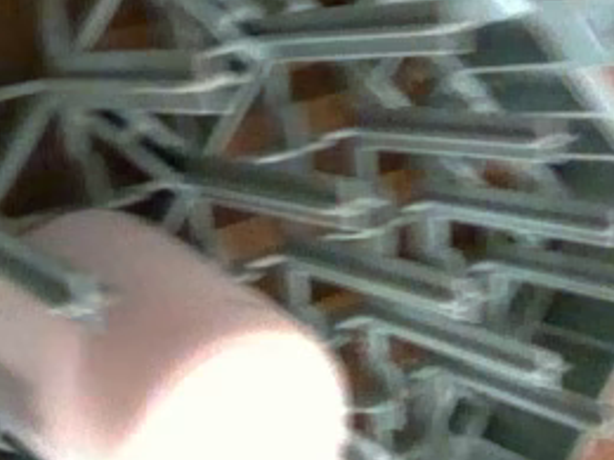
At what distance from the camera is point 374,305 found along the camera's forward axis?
1.035ft

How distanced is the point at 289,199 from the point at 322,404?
6.0 centimetres

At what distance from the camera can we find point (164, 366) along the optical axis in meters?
0.15

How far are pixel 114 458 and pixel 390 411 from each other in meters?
0.19

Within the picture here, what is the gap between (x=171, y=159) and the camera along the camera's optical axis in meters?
0.25

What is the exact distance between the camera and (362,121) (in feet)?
0.97

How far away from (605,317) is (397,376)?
10.2cm

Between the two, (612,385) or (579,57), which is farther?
(612,385)

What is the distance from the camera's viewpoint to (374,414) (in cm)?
32.3

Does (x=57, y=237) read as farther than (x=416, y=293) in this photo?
No

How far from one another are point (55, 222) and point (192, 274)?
5.6 centimetres

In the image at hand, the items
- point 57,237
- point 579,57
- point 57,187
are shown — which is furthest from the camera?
point 579,57

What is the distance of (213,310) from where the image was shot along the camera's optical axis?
0.16 m

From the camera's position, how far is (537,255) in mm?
347

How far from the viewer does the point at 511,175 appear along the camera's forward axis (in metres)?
0.36

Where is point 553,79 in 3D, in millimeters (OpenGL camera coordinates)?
(91, 56, -310)

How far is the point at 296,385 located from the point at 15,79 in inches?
4.87

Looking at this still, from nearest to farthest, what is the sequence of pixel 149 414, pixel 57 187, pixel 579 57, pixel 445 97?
pixel 149 414 → pixel 57 187 → pixel 579 57 → pixel 445 97

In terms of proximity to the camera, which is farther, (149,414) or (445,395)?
(445,395)

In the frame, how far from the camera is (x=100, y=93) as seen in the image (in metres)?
0.20

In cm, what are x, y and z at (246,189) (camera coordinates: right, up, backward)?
(-1.8, 1.1, -22.4)

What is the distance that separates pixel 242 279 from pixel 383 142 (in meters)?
0.07

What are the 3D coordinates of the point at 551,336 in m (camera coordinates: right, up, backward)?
(0.112, -0.050, -0.374)
